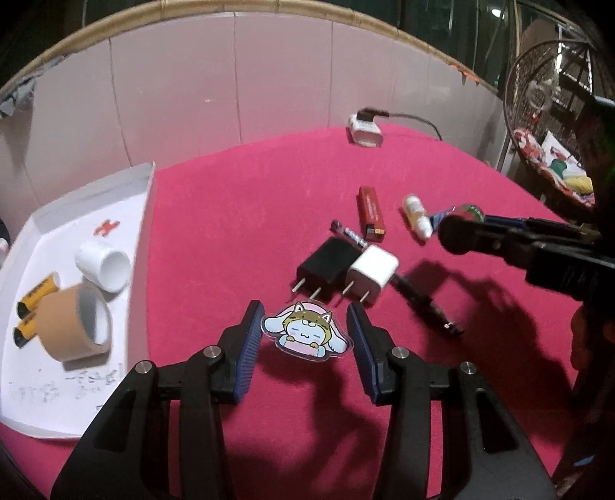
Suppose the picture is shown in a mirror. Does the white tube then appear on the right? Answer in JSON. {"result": "yes"}
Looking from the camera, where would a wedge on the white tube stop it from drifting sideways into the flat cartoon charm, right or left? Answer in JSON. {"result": "right"}
